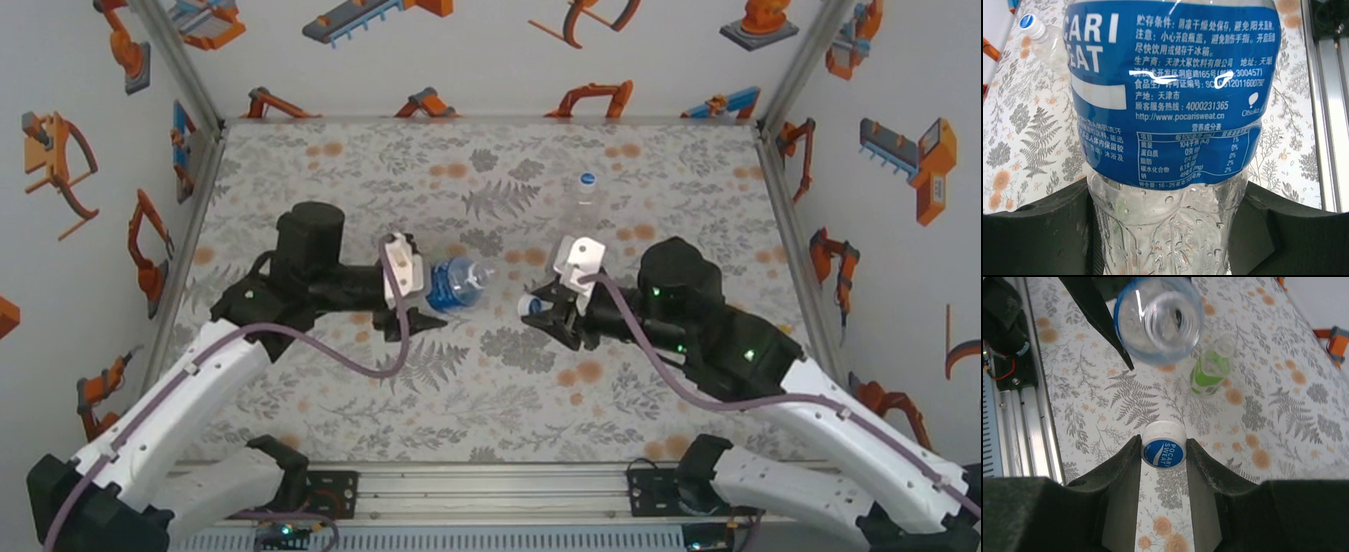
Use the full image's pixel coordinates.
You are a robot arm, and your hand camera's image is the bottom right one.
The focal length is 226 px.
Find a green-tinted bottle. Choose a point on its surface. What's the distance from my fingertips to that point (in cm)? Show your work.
Where the fingertips would meet: at (1164, 442), depth ≈ 14.9 cm
Green-tinted bottle: at (1210, 371), depth ≈ 40.1 cm
Ahead = object depth - fingertip depth = 40.1 - 14.9 = 25.2 cm
Right of the fingertips ≈ 8.0 cm
Down from the fingertips ≈ -9.3 cm
Total distance = √(ahead² + right² + down²) = √(25.2² + 8.0² + (-9.3)²) = 28.0 cm
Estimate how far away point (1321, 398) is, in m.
0.551
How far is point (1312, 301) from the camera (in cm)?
65.8
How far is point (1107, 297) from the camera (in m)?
0.234
